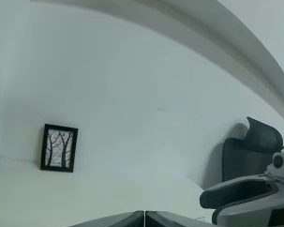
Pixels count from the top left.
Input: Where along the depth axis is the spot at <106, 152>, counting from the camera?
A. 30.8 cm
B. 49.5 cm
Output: B
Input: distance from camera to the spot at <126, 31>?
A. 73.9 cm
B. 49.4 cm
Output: B
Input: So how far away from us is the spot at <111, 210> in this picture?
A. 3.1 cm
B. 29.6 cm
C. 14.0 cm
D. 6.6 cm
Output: B
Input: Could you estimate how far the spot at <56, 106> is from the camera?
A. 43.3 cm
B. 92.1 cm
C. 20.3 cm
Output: A
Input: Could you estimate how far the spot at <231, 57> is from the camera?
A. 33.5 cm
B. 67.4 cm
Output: B
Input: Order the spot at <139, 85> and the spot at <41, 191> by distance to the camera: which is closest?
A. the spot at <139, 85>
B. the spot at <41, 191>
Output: B
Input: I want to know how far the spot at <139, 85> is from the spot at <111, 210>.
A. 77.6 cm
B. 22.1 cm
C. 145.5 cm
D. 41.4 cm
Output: D
